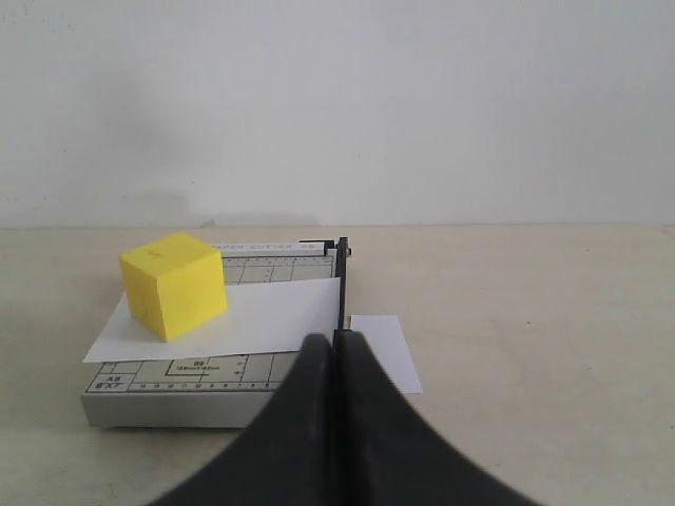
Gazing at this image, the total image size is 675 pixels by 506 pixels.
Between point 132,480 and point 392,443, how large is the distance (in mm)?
335

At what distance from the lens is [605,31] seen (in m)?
0.56

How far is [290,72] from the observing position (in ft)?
1.98

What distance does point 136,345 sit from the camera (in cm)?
42.2

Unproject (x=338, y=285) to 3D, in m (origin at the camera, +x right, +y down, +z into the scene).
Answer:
(0.002, 0.053, 0.492)

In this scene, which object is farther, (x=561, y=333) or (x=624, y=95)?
(x=624, y=95)

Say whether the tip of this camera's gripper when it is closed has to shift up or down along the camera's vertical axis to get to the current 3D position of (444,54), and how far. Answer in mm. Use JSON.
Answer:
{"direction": "up", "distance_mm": 228}

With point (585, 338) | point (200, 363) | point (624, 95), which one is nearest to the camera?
point (200, 363)

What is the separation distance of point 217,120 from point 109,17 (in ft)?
0.52

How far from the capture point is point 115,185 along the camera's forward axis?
689mm

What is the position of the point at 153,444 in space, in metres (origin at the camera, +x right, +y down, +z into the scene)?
(-0.130, 0.153, 0.374)

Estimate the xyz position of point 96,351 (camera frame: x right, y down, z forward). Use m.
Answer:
(-0.190, 0.097, 0.416)

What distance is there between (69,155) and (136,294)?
0.34m

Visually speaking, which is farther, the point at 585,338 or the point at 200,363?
the point at 585,338

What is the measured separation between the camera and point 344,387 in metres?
0.10

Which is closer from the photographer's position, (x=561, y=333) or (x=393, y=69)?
(x=561, y=333)

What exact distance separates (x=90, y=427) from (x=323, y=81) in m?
0.42

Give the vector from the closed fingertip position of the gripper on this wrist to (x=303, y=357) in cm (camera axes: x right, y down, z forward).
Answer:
(-0.6, -0.7, -1.8)

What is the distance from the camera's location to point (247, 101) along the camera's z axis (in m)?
0.62

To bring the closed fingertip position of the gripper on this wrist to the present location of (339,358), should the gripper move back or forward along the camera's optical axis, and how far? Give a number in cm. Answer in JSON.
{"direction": "back", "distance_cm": 1.8}

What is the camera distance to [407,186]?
665mm

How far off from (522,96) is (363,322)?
12.76 inches

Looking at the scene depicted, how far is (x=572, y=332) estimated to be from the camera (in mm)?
473

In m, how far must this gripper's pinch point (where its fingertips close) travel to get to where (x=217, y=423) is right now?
0.29

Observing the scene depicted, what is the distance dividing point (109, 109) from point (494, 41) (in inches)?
18.06

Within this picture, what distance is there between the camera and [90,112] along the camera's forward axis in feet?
2.11

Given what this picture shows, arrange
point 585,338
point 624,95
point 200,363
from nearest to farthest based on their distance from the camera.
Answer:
point 200,363 < point 585,338 < point 624,95
